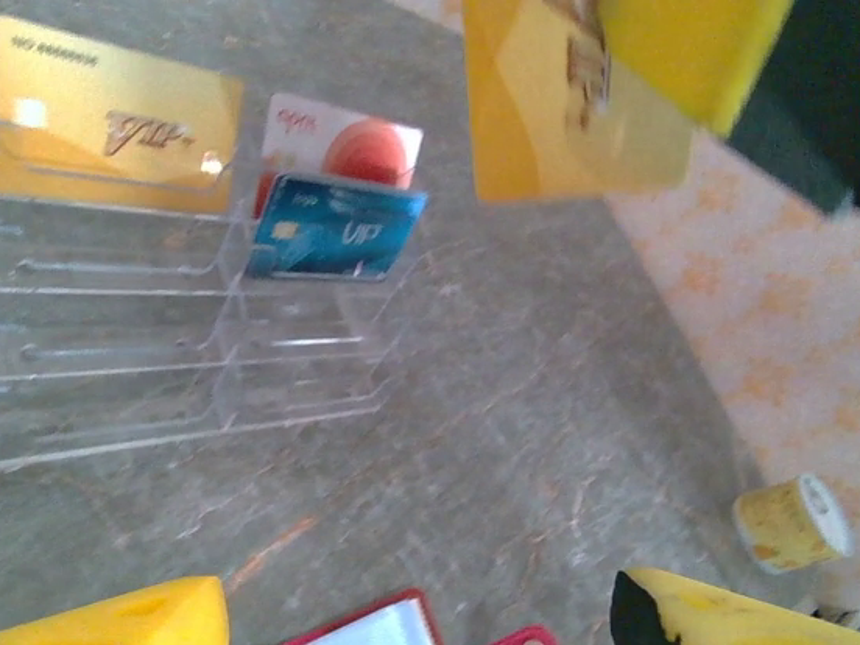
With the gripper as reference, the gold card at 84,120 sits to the left.
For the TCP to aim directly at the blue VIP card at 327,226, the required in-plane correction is 4 cm to the left and 1 cm up.
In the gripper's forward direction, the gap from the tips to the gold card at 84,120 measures 17 cm.
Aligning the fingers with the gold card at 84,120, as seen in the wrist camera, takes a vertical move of 6 cm up.
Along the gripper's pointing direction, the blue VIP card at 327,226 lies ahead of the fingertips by 23 cm.
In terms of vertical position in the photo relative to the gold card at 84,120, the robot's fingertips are further down.
